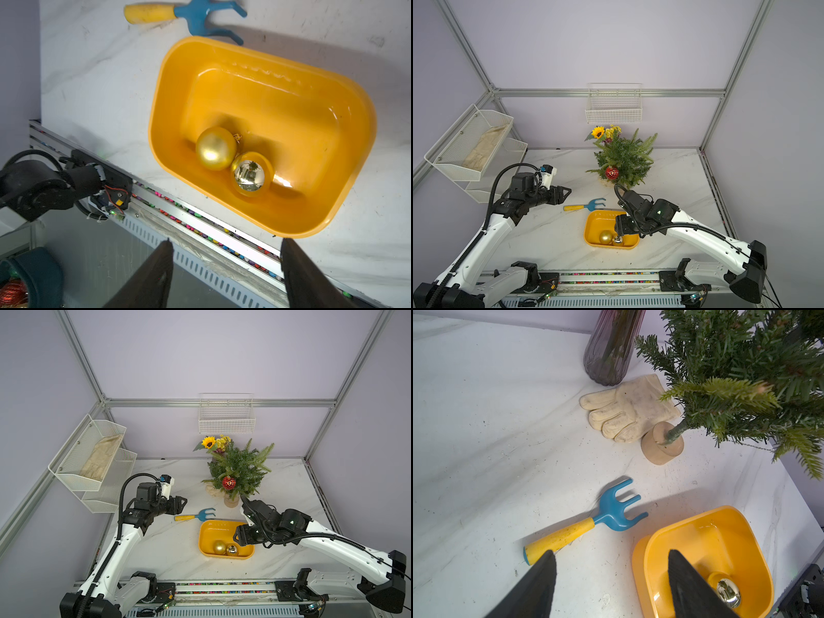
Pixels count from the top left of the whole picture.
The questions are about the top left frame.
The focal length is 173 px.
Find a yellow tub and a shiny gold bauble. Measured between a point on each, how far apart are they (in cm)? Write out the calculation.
Yellow tub: at (355, 87), depth ≈ 15.6 cm
Shiny gold bauble: at (249, 174), depth ≈ 22.9 cm
Difference across the image ≈ 11.9 cm
Depth difference = 22.9 − 15.6 = 7.3 cm
Straight-line distance = √(difference across the image² + depth difference²) = √(11.9² + 7.3²) = 14.0 cm
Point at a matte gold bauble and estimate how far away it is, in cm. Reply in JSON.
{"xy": [215, 147], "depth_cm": 23.9}
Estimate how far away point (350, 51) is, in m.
0.203
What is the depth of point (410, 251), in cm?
20.4
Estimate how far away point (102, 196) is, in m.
0.416
